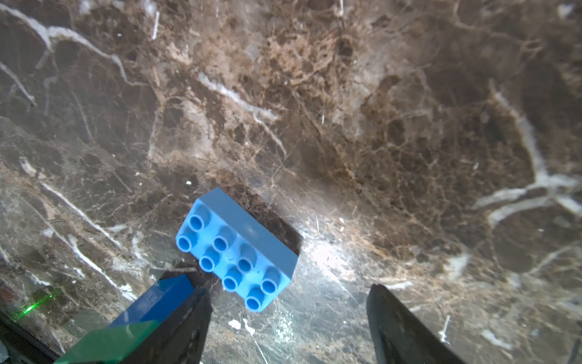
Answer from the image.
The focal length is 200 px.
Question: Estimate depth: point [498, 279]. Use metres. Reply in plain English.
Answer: 0.100 m or so.

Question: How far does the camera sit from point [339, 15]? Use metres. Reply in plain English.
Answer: 0.087 m or so.

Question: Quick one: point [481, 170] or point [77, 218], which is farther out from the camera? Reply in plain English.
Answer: My answer is point [77, 218].

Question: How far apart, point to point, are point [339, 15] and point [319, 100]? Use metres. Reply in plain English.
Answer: Around 0.033 m, point to point.

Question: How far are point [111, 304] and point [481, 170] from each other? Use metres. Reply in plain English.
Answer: Looks like 0.290 m.

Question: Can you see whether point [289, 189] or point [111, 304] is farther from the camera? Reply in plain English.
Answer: point [111, 304]

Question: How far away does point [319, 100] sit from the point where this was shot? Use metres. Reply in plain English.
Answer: That's 0.097 m.

